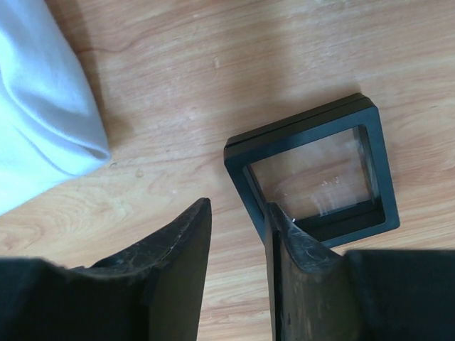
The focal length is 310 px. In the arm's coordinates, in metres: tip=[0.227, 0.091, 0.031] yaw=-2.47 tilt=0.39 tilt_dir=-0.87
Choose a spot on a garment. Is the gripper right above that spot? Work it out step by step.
Garment: pixel (28, 138)
Where the gripper would land: (237, 197)
Offset right in the image ~ -0.094 m
Offset up in the image ~ 0.035 m
Image right, in the arm's axes = (cos(yaw), sin(yaw)) = (cos(-2.47), sin(-2.47)) = (-0.783, -0.622)
Image up, in the arm's axes = (-sin(yaw), cos(yaw)) = (0.622, -0.783)
Move = offset right * image right + offset up * image up = -0.094 * (-0.783, -0.622) + 0.035 * (0.622, -0.783) = (0.095, 0.031) m
New position = tip + move = (0.227, 0.091) + (0.095, 0.031) = (0.322, 0.122) m
Distance to move = sqrt(0.095**2 + 0.031**2) = 0.100 m
Lined up (within 0.02 m)? 0.100 >= 0.02, so no
